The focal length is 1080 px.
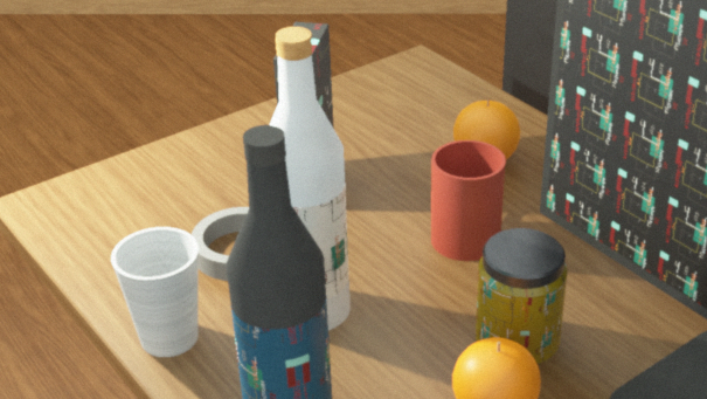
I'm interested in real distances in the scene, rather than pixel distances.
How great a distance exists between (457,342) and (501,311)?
0.084m

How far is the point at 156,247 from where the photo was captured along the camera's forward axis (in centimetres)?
103.4

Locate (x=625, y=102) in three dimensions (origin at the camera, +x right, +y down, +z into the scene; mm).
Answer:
(230, -82, 901)

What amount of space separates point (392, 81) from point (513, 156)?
0.797 feet

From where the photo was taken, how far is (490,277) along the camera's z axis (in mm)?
966

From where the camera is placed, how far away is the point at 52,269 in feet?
3.773

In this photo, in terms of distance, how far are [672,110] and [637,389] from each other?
26.2 cm

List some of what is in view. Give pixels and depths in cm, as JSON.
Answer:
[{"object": "mug", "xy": [465, 199], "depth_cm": 109.3}, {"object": "bottle", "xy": [279, 312], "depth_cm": 82.5}, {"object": "cup", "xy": [164, 296], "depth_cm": 98.1}, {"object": "jar", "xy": [522, 290], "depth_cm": 95.0}]

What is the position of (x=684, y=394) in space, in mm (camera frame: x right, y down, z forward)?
(296, 175, 952)

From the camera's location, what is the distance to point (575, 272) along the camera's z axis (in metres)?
1.117

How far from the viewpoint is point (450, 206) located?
1.105 metres

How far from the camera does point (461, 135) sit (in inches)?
49.59

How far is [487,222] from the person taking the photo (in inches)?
43.92

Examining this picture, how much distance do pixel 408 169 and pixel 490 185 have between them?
21.3 centimetres

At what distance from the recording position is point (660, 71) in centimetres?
85.7
